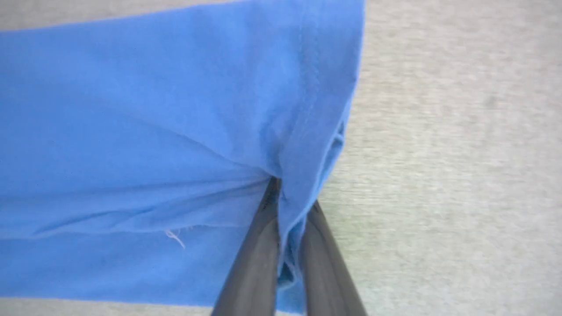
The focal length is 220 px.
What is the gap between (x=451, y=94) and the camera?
0.339 feet

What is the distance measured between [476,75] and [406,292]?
4.77 inches

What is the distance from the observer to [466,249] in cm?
11.7

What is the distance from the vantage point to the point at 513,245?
0.12 meters

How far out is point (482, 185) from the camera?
0.11m

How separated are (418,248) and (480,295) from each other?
52 mm

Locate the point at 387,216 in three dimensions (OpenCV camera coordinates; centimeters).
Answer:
(5.6, 3.2, 11.5)

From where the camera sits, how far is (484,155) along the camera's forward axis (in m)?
0.11

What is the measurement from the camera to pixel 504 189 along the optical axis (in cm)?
11.2

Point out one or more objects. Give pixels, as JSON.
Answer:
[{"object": "blue garment", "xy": [132, 132]}]

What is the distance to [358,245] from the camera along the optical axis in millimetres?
117

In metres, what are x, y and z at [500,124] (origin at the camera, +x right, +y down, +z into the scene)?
(0.113, -0.017, 0.107)

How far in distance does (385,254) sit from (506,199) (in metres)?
0.07

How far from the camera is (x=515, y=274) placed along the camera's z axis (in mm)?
118
